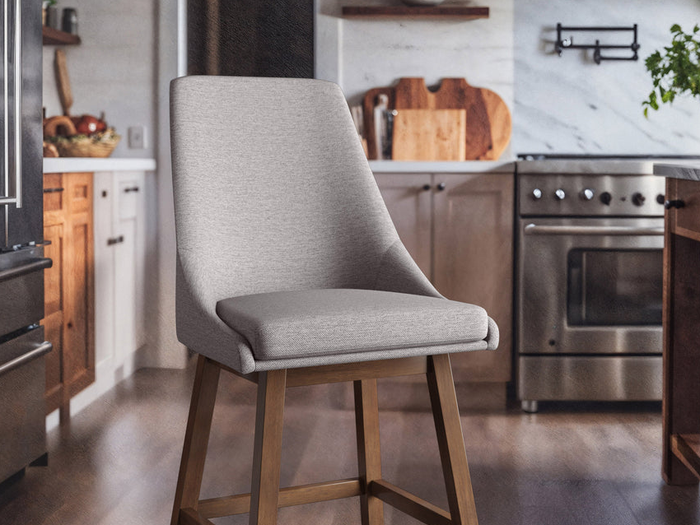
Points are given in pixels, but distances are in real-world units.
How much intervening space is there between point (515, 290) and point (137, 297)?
1.60m

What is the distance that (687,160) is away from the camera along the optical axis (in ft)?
12.7

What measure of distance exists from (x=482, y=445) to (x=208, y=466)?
0.83 meters

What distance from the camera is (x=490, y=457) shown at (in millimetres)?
3060

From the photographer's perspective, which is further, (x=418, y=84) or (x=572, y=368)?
(x=418, y=84)

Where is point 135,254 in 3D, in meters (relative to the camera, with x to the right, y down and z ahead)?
(-0.87, -0.03, 4.42)

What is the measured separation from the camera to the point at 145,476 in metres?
2.83

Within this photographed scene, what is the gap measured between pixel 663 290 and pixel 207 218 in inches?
61.1

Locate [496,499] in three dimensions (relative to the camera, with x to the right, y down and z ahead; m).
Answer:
(0.36, 0.59, 2.61)

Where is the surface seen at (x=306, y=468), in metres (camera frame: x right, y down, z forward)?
(-0.12, 0.56, 2.91)

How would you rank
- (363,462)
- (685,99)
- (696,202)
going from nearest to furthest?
1. (363,462)
2. (696,202)
3. (685,99)

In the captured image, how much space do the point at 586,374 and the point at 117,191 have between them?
1.88 m

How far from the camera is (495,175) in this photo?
3.87 m

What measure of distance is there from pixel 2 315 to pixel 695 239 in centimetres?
167

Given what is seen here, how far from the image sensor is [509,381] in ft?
13.1

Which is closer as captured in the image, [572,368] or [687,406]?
[687,406]

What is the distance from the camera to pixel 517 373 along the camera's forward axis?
3.80m

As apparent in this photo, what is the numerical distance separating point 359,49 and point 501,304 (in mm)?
1343

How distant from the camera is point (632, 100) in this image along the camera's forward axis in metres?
4.49

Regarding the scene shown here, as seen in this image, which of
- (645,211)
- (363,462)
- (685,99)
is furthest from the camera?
(685,99)

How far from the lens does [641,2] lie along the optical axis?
14.7ft

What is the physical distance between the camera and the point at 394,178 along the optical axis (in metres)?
3.95

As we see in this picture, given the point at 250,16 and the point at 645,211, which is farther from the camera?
the point at 250,16
